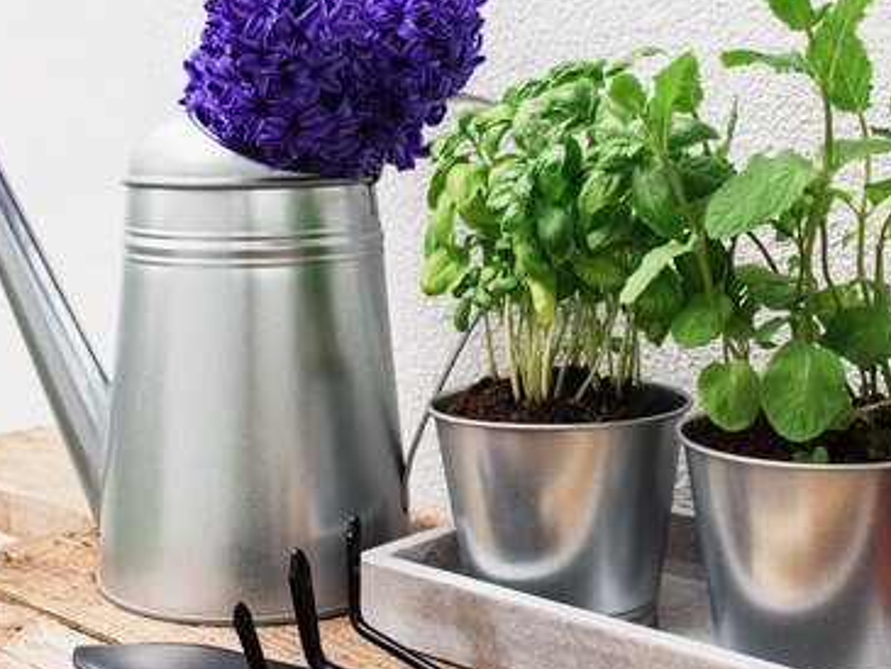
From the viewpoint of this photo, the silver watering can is 1084 mm away.
